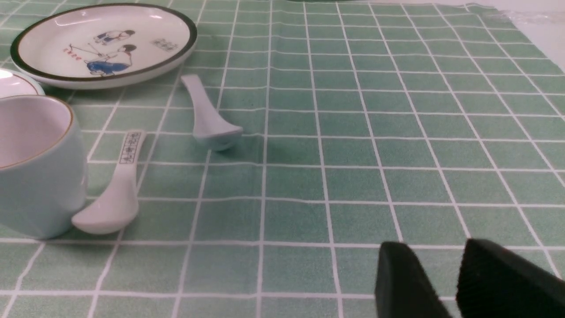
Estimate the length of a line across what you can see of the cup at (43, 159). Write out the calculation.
Actual size ≈ 9.3 cm
Edges: (43, 95), (43, 239)
Apparent size = 239 - 95 = 144 px
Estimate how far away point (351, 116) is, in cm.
38.7
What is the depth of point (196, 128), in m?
0.343
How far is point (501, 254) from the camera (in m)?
0.097
